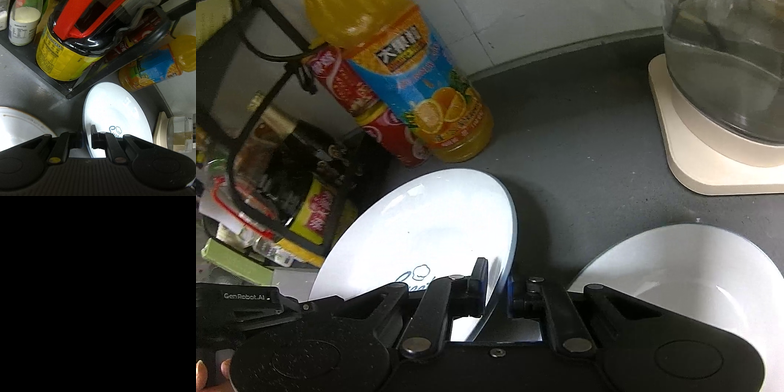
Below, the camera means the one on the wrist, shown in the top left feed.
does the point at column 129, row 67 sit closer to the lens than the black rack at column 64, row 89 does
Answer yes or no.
no
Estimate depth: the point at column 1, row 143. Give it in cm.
10.9 cm
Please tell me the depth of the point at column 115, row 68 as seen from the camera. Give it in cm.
10.8 cm
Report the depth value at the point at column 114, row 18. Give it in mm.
93 mm
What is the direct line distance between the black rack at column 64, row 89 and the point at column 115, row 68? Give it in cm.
10.3 cm
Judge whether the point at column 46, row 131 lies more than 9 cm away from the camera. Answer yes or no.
yes
